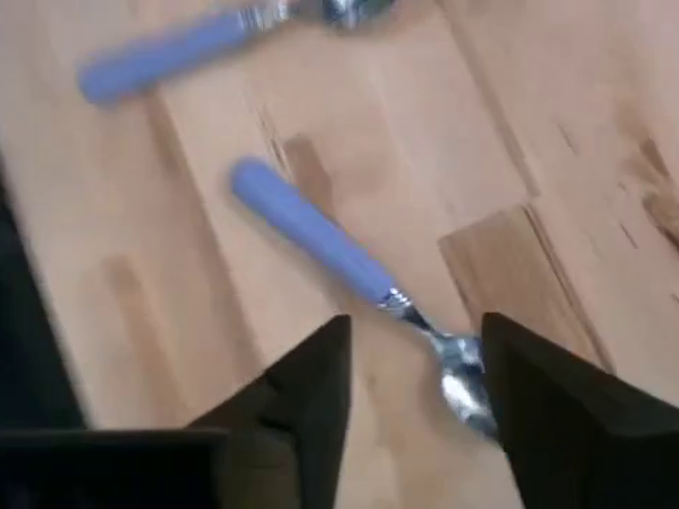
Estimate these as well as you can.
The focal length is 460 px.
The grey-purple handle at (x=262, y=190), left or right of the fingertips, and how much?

left 0.058m

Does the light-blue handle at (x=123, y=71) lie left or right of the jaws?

left

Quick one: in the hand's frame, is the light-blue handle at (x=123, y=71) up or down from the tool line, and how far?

up 0.061m

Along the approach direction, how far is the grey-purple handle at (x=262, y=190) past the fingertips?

0.093m

